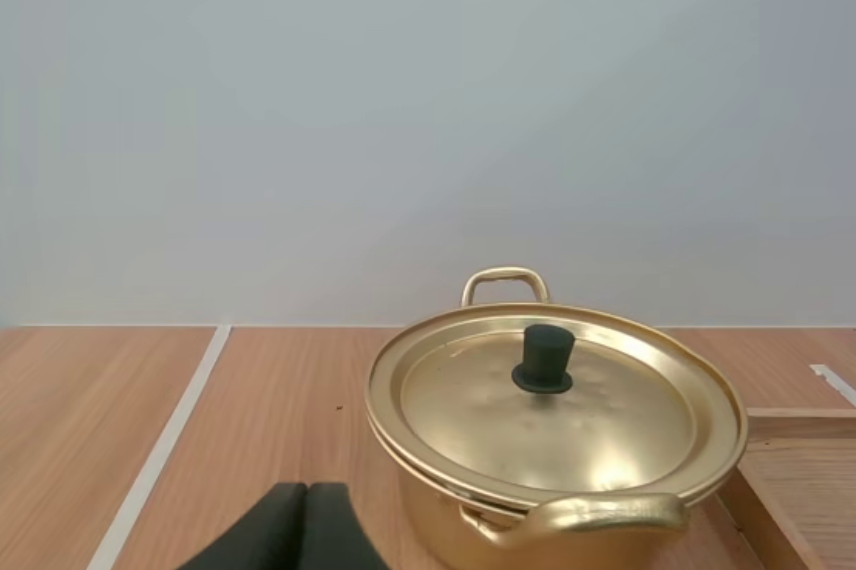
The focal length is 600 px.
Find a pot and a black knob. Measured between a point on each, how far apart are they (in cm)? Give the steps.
Pot: pixel (557, 444), depth ≈ 24.6 cm
Black knob: pixel (544, 359), depth ≈ 26.8 cm
Offset in the image plane ≈ 3.5 cm
Depth offset = 26.8 − 24.6 = 2.2 cm
Straight-line distance = √(offset in the image plane² + depth offset²) = √(3.5² + 2.2²) = 4.1 cm
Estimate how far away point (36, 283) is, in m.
0.493
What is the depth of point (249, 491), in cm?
33.0
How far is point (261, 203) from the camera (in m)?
0.452
